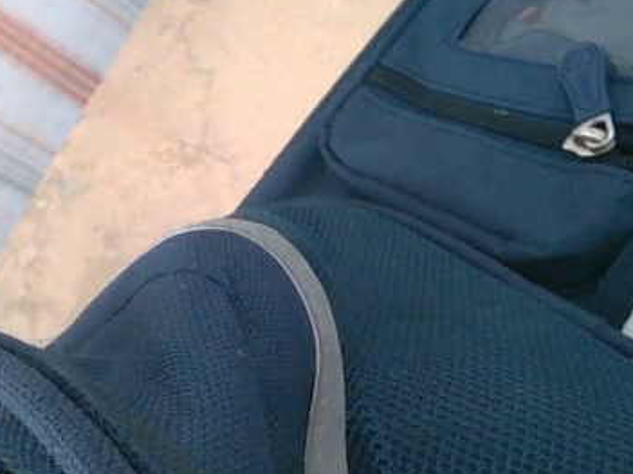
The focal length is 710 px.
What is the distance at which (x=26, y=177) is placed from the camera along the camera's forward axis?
0.678m

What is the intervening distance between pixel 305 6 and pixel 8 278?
1.137ft

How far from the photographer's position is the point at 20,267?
0.592 metres

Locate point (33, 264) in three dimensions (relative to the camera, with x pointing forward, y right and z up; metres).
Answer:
(0.580, -0.239, -0.023)

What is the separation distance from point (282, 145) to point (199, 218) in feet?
0.241

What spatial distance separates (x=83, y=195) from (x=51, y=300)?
9.2cm

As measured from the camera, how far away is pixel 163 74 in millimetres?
566

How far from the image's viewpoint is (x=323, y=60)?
0.437 m

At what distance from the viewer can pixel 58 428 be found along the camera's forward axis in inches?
2.49

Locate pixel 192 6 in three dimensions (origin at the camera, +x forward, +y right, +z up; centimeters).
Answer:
(58.3, -10.3, 18.9)

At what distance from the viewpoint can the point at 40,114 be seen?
66.8cm

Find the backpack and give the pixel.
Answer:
[534, 373]

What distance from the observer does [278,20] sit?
0.490m

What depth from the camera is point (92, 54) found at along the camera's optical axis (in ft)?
2.230

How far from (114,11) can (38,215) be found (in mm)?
216
